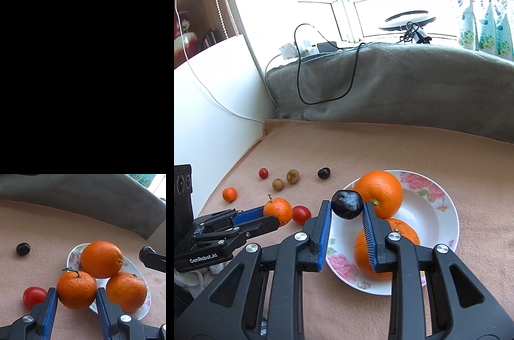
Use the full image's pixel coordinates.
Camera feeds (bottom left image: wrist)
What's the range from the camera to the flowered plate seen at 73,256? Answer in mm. It's about 249 mm away.
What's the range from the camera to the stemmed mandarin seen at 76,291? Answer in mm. It's about 113 mm away.
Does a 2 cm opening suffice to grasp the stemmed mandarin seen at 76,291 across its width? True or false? False.
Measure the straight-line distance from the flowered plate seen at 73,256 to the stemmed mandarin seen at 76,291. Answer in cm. Around 13.9 cm.
